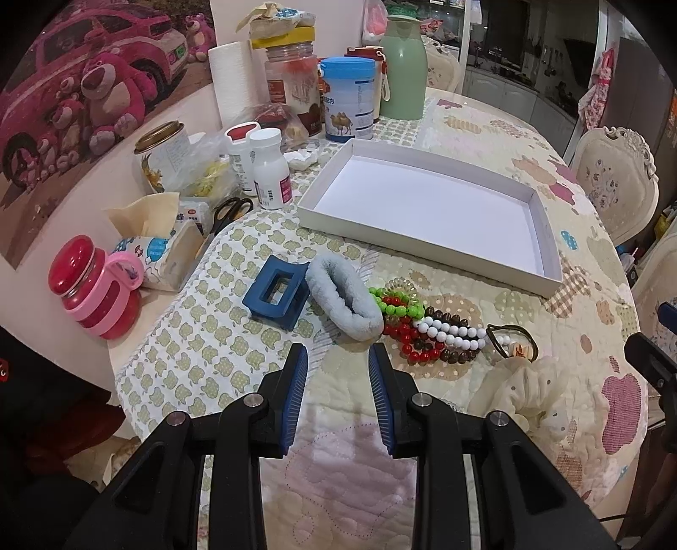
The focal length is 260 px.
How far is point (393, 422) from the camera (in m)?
0.072
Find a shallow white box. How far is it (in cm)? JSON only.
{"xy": [440, 209], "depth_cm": 33.3}
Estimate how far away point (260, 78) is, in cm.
37.6
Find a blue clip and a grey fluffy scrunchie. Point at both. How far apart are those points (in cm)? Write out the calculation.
Blue clip: pixel (285, 312), depth ≈ 23.4 cm
Grey fluffy scrunchie: pixel (334, 285), depth ≈ 22.2 cm
Difference across the image ≈ 5.2 cm
Depth difference = 23.4 - 22.2 = 1.2 cm
Distance = √(difference across the image² + depth difference²) = √(5.2² + 1.2²) = 5.3 cm
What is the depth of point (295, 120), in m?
0.408
